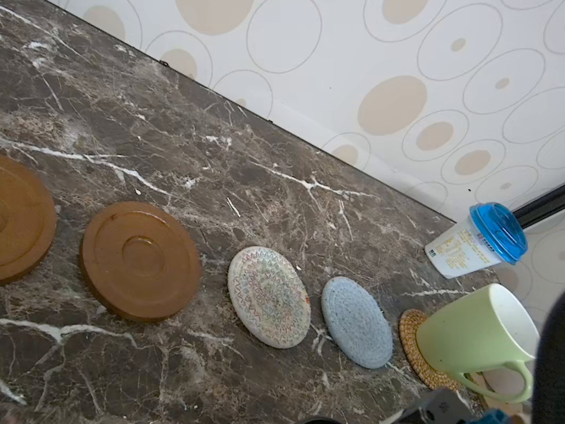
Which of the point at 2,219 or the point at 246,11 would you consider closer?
the point at 2,219

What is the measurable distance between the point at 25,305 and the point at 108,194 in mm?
126

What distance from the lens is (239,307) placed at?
0.342 metres

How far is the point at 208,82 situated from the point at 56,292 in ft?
1.332

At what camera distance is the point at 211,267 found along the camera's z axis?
1.166 feet

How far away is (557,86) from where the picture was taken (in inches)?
26.74

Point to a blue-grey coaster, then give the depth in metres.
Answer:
(356, 321), 0.449 metres

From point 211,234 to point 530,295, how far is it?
0.750 metres

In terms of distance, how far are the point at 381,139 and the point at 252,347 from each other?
481mm

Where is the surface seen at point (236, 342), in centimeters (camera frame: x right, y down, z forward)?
(-4.4, 11.5, 32.9)

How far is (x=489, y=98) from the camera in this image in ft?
2.223

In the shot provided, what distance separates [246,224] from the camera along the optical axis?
423mm

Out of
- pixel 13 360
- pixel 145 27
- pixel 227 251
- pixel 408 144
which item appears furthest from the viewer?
pixel 408 144

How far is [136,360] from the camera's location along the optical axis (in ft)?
0.841

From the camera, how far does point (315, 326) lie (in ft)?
1.340

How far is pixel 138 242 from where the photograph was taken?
0.305 meters

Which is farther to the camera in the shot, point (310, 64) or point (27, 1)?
point (310, 64)

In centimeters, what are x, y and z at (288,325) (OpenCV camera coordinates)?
(0.4, 11.0, 37.4)

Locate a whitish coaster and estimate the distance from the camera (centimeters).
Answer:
(270,295), 38.0 centimeters
